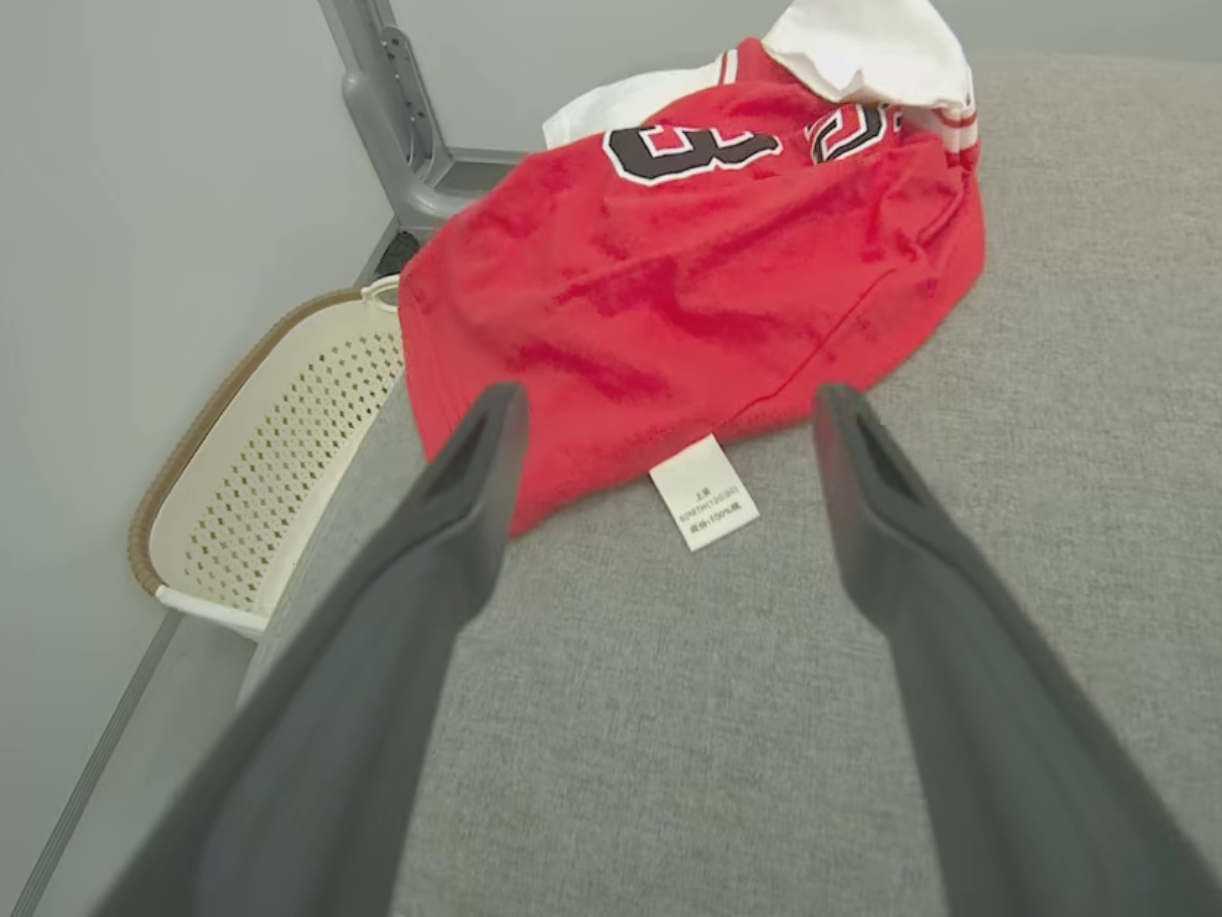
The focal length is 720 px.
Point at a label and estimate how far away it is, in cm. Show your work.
Pixel: (706, 491)
Edges: (681, 451), (726, 534)
Size in the image = √((726 - 681)² + (534 - 451)²) = 94 px
Physical size ≈ 3.1 cm
Depth = focal length × physical size / size in the image = 720 × 3.1 / 94 = 23.7 cm
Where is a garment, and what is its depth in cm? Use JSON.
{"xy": [689, 273], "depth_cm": 26.5}
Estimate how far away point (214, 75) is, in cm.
56.4
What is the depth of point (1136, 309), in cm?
27.2
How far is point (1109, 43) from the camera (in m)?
0.672
